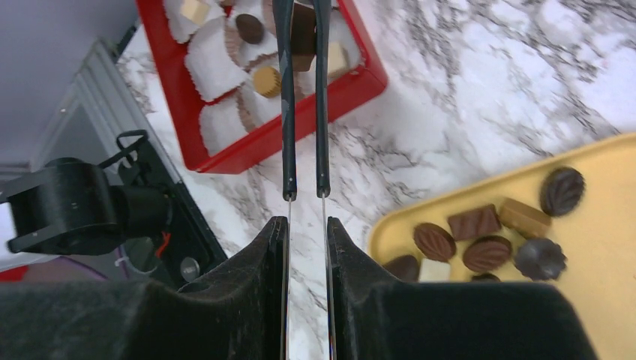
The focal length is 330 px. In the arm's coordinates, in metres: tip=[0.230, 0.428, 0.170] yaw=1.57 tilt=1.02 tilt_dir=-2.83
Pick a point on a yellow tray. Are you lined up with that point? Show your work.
Yellow tray: pixel (601, 248)
Going straight down, the gripper lands at: (388, 214)
Offset right in the picture ≈ 0.143 m
Offset up in the picture ≈ -0.022 m
Picture right, in the arm's axes = (cos(yaw), sin(yaw)) = (cos(1.57), sin(1.57)) = (0.001, 1.000)
Picture up, in the arm's axes = (-sin(yaw), cos(yaw)) = (-1.000, 0.001)
Move = offset right × picture right + offset up × picture up = 0.143 × (0.001, 1.000) + (-0.022) × (-1.000, 0.001) = (0.022, 0.143) m
Target = tip + move = (0.230, 0.428) + (0.022, 0.143) = (0.252, 0.571) m
Length of the move = √(0.022² + 0.143²) = 0.145 m
Lined up (within 0.02 m)? 0.145 ≥ 0.02, so no
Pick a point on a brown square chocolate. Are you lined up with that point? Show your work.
Brown square chocolate: pixel (304, 31)
Going straight down, the gripper lands at: (388, 214)
Offset right in the picture ≈ -0.004 m
Offset up in the picture ≈ 0.095 m
Picture right, in the arm's axes = (cos(yaw), sin(yaw)) = (cos(1.57), sin(1.57)) = (0.001, 1.000)
Picture up, in the arm's axes = (-sin(yaw), cos(yaw)) = (-1.000, 0.001)
Move = offset right × picture right + offset up × picture up = -0.004 × (0.001, 1.000) + 0.095 × (-1.000, 0.001) = (-0.095, -0.004) m
Target = tip + move = (0.230, 0.428) + (-0.095, -0.004) = (0.135, 0.424) m
Length of the move = √((-0.095)² + (-0.004)²) = 0.095 m
Lined up (within 0.02 m)? 0.095 ≥ 0.02, so no
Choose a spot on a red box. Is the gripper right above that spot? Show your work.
Red box: pixel (263, 143)
Going straight down, the gripper lands at: (388, 214)
Offset right in the picture ≈ -0.107 m
Offset up in the picture ≈ 0.065 m
Picture right, in the arm's axes = (cos(yaw), sin(yaw)) = (cos(1.57), sin(1.57)) = (0.001, 1.000)
Picture up, in the arm's axes = (-sin(yaw), cos(yaw)) = (-1.000, 0.001)
Move = offset right × picture right + offset up × picture up = -0.107 × (0.001, 1.000) + 0.065 × (-1.000, 0.001) = (-0.065, -0.107) m
Target = tip + move = (0.230, 0.428) + (-0.065, -0.107) = (0.165, 0.321) m
Length of the move = √((-0.065)² + (-0.107)²) = 0.125 m
Lined up (within 0.02 m)? 0.125 ≥ 0.02, so no
